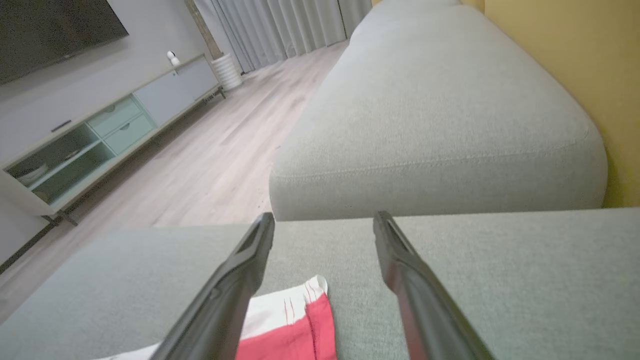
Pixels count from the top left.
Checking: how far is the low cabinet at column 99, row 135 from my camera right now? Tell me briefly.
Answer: It's 170.1 centimetres away.
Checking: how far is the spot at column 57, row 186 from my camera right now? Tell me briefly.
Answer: It's 157.3 centimetres away.
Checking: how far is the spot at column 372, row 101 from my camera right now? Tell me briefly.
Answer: It's 51.0 centimetres away.
